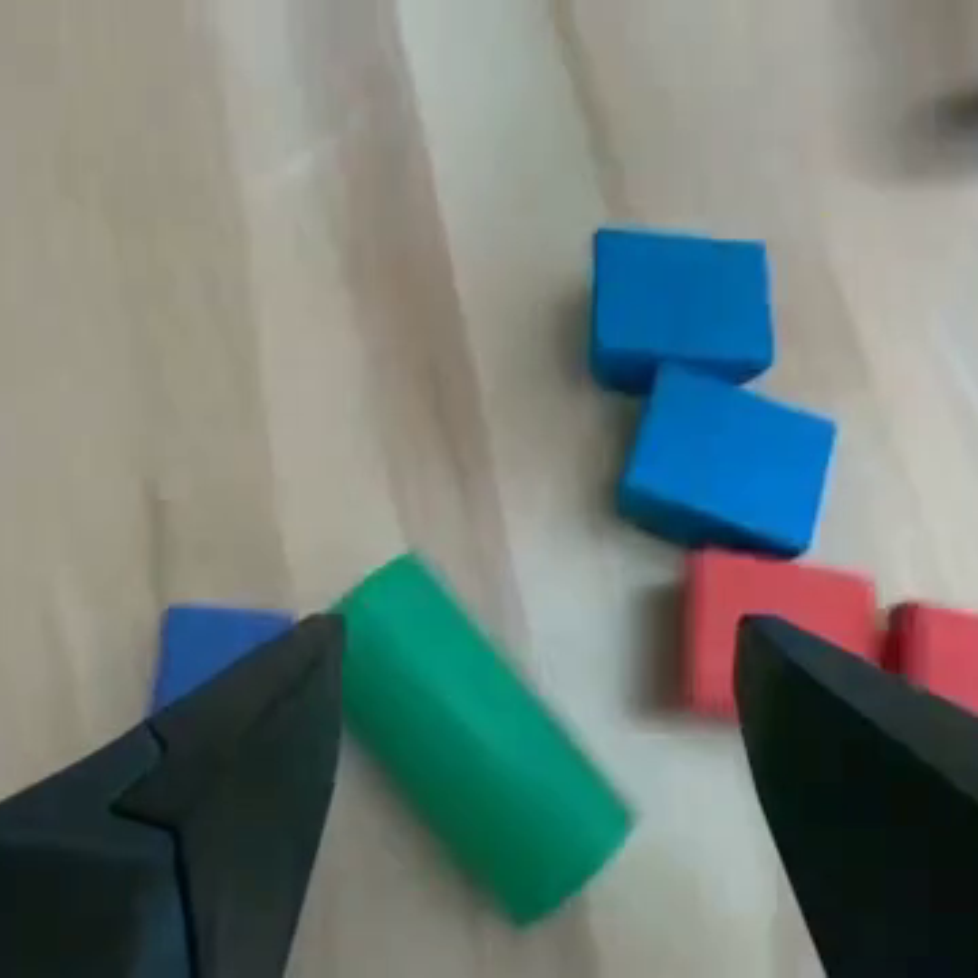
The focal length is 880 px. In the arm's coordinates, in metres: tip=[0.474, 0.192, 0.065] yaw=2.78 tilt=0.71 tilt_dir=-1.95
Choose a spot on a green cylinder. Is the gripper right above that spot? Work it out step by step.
Green cylinder: at (479, 734)
Going straight down, the gripper lands at: (518, 691)
Offset right in the image ≈ -0.007 m
Offset up in the image ≈ -0.007 m
Image right, in the arm's axes = (cos(yaw), sin(yaw)) = (cos(2.78), sin(2.78)) = (-0.935, 0.354)
Image up, in the arm's axes = (-sin(yaw), cos(yaw)) = (-0.354, -0.935)
Move = offset right * image right + offset up * image up = -0.007 * (-0.935, 0.354) + (-0.007) * (-0.354, -0.935) = (0.009, 0.004) m
Goal = tip + move = (0.474, 0.192) + (0.009, 0.004) = (0.483, 0.196) m
Length of the move = sqrt(0.009^2 + 0.004^2) = 0.010 m
Lined up (within 0.02 m)? 0.010 < 0.02, so yes
